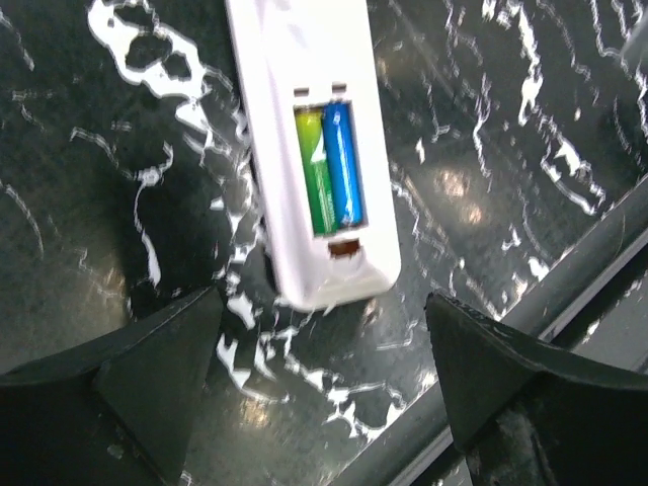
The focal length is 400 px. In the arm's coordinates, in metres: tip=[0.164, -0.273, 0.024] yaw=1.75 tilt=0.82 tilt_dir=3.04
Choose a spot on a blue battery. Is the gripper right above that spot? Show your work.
Blue battery: at (336, 116)
Going straight down, the gripper lands at: (320, 297)
Gap right in the image ≈ 0.004 m
Gap up in the image ≈ 0.065 m
Image right, in the arm's axes = (cos(yaw), sin(yaw)) = (cos(1.75), sin(1.75)) = (-0.178, 0.984)
Image up, in the arm's axes = (-sin(yaw), cos(yaw)) = (-0.984, -0.178)
Move = gap right * image right + gap up * image up = 0.004 * (-0.178, 0.984) + 0.065 * (-0.984, -0.178) = (-0.065, -0.008) m
Goal = tip + move = (0.164, -0.273) + (-0.065, -0.008) = (0.099, -0.281) m
Length of the move = sqrt((-0.065)^2 + (-0.008)^2) = 0.065 m
Lined up (within 0.02 m)? 0.065 >= 0.02, so no
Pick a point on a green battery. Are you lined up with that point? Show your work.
Green battery: at (309, 118)
Going straight down, the gripper lands at: (320, 297)
Gap right in the image ≈ -0.006 m
Gap up in the image ≈ 0.064 m
Image right, in the arm's axes = (cos(yaw), sin(yaw)) = (cos(1.75), sin(1.75)) = (-0.178, 0.984)
Image up, in the arm's axes = (-sin(yaw), cos(yaw)) = (-0.984, -0.178)
Move = gap right * image right + gap up * image up = -0.006 * (-0.178, 0.984) + 0.064 * (-0.984, -0.178) = (-0.062, -0.017) m
Goal = tip + move = (0.164, -0.273) + (-0.062, -0.017) = (0.102, -0.290) m
Length of the move = sqrt((-0.062)^2 + (-0.017)^2) = 0.064 m
Lined up (within 0.02 m)? 0.064 >= 0.02, so no
